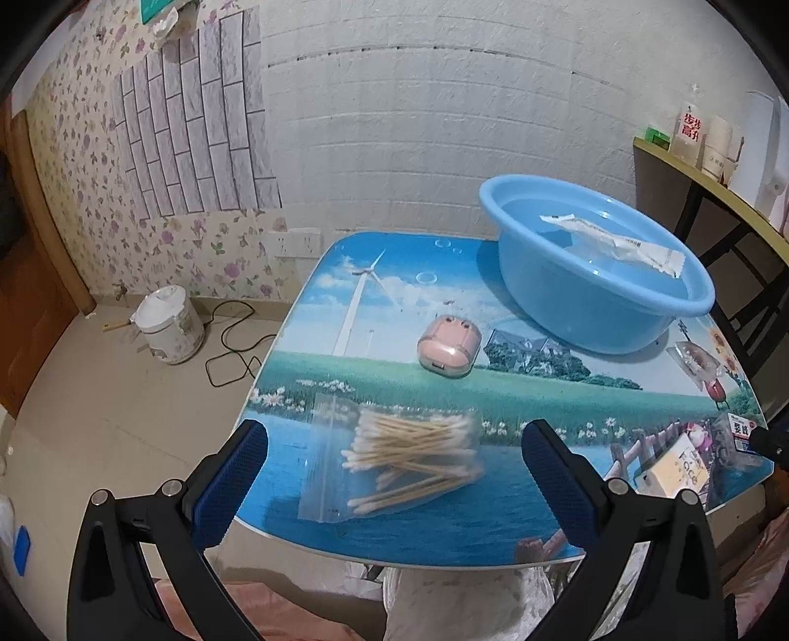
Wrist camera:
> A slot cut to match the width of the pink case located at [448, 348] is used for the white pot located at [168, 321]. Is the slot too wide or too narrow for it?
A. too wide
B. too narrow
B
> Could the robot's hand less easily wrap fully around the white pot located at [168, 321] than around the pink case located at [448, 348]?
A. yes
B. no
A
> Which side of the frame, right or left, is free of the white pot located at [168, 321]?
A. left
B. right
B
